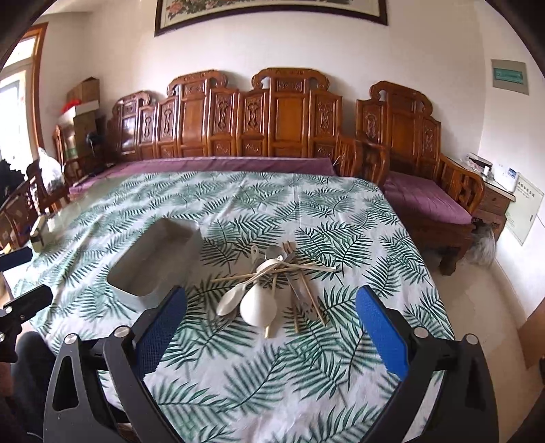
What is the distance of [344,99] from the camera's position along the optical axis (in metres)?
1.163

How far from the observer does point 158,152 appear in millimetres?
1451

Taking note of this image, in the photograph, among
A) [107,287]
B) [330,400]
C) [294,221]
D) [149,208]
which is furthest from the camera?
[149,208]

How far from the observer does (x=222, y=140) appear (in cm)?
136.3

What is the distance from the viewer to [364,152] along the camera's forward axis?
77.8cm

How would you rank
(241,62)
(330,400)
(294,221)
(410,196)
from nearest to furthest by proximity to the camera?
(330,400) → (294,221) → (410,196) → (241,62)

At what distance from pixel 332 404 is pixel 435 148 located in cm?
166.8

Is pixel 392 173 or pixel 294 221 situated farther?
pixel 392 173

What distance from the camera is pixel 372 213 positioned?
557mm

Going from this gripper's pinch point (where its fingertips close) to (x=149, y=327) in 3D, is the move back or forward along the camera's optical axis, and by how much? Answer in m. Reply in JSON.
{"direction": "back", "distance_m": 0.055}

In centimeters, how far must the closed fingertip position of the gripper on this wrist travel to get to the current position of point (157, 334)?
7.5

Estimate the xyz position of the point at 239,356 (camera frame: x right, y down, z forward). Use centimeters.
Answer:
(-4.3, 17.2, 24.6)

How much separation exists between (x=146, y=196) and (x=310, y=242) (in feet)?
1.909

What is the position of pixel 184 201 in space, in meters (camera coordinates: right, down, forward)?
(-0.269, -0.089, 0.607)

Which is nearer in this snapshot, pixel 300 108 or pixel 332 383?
pixel 332 383

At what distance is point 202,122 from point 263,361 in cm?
152.6

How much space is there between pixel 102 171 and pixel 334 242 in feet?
6.320

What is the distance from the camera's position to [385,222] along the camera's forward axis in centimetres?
51.9

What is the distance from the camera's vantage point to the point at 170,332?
0.297ft

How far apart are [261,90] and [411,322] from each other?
1472 millimetres

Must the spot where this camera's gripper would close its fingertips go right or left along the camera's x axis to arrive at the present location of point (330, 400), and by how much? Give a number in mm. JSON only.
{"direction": "right", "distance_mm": 72}

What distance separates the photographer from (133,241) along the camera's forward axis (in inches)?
17.50

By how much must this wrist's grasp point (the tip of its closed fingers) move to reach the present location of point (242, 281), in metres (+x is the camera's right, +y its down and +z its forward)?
(-0.052, 0.054, 0.230)

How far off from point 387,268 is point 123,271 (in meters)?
0.521

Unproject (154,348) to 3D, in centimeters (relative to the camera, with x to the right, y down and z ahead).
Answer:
(-5.3, 5.3, 7.3)

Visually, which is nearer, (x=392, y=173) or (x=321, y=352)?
(x=321, y=352)

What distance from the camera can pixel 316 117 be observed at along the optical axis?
47.76 inches
